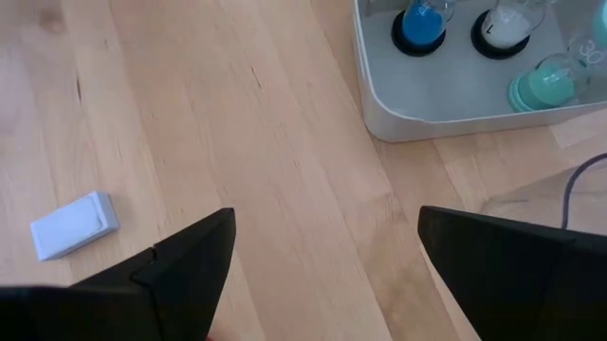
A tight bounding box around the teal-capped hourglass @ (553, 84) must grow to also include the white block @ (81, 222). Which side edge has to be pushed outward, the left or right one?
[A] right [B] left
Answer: [B] left
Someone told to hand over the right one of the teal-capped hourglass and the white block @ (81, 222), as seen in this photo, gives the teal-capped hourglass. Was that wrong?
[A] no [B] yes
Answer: [A] no
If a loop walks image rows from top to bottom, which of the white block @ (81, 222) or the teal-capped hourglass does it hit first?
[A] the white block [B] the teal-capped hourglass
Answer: [B] the teal-capped hourglass
